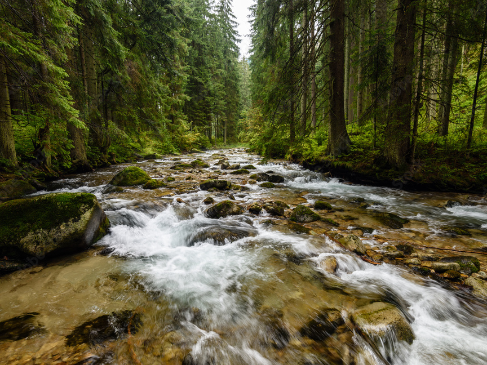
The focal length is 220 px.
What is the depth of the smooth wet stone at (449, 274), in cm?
318.0
